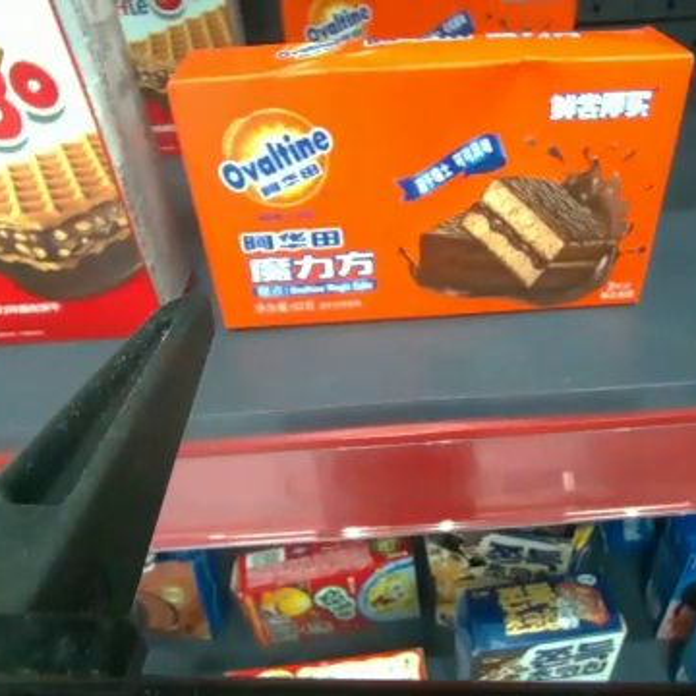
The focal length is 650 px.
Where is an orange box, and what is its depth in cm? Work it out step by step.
Position in the image: (428, 174)
Endpoints: (191, 190), (670, 165)
Apparent span = sqrt((670 - 191)**2 + (190 - 165)**2) = 480 px
Actual span ~ 15.9 cm
Depth = focal length * actual span / apparent span = 650 * 15.9 / 480 = 21.5 cm
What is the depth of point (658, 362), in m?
0.230
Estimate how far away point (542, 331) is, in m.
0.243
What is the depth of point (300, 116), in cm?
19.7
